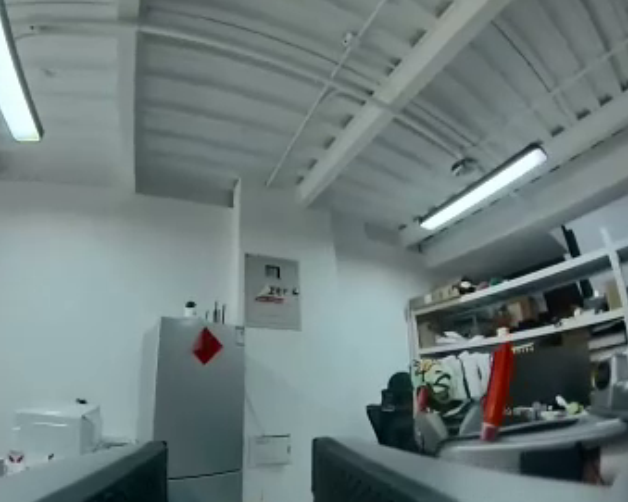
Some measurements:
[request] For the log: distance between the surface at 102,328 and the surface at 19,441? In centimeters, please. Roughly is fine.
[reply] They're about 103cm apart.
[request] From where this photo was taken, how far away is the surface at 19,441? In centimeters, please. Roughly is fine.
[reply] The camera is 51cm from the surface at 19,441.
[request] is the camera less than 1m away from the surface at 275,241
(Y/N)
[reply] N.
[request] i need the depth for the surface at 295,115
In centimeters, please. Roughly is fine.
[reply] 190cm from the camera.
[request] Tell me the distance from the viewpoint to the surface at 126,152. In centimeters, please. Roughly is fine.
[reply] Maybe 164cm.
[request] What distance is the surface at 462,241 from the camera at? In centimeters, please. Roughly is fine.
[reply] I'd say 325cm.
